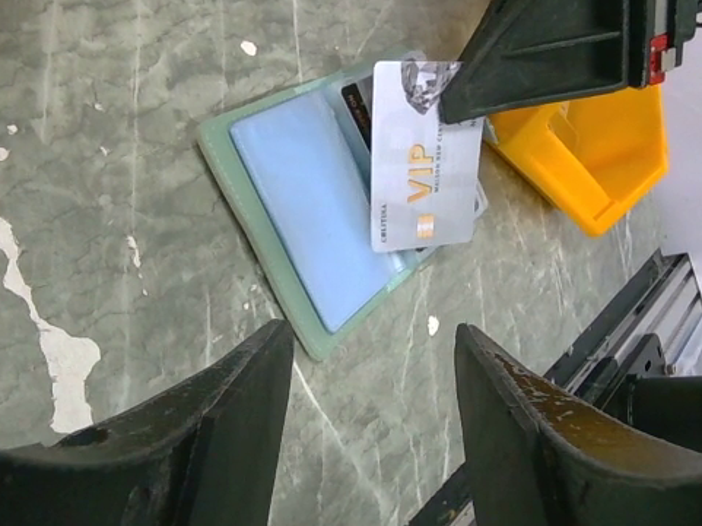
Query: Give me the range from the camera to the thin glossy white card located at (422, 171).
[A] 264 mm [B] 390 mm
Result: [A]
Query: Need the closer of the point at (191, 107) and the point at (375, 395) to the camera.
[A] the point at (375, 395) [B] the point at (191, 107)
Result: [B]
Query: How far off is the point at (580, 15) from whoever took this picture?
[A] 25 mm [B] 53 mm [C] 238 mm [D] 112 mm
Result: [C]
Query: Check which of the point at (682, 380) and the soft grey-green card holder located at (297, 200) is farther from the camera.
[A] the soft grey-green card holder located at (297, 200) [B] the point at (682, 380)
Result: [B]
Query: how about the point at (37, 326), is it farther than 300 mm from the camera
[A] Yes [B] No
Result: [B]
